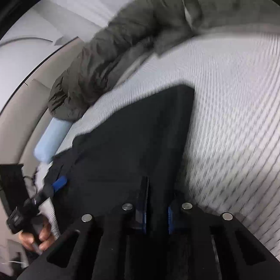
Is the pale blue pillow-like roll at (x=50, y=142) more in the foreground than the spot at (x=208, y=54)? nope
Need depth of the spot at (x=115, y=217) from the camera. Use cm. around 6.7 centimetres
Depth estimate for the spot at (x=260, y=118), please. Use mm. around 92 millimetres
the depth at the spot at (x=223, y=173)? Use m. around 0.096 metres
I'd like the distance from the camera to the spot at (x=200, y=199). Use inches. around 3.8 inches
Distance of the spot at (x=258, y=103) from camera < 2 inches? nope
